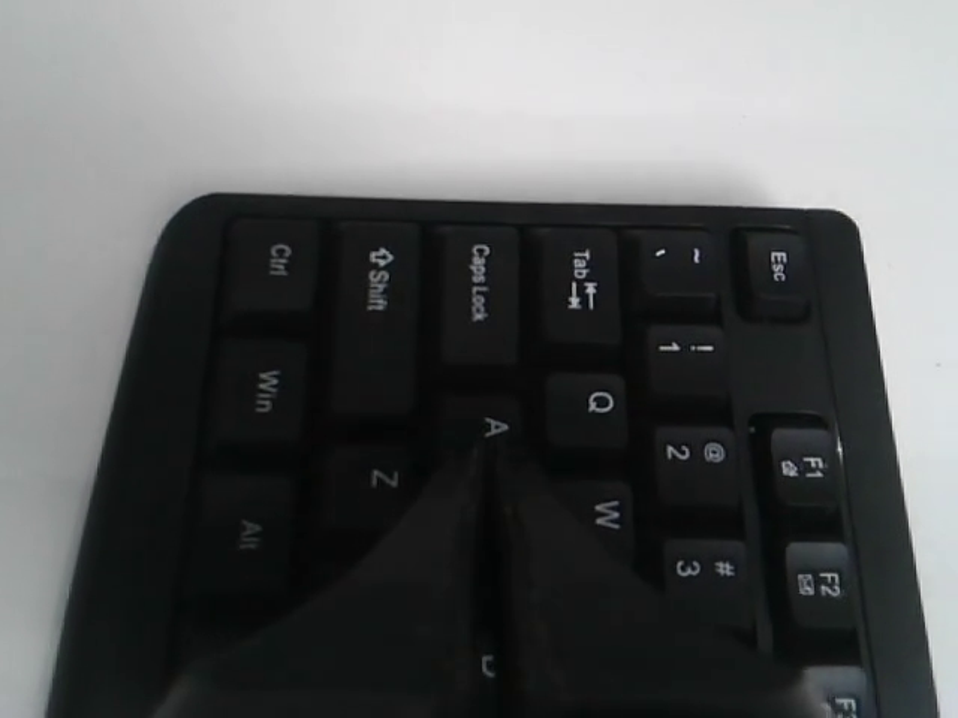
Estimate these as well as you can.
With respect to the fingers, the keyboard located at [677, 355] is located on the right.
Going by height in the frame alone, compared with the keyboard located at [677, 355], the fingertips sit lower.
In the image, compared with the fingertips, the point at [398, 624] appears lower.
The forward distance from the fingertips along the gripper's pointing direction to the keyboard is 23 mm.
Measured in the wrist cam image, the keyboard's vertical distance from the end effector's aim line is 22 mm up.
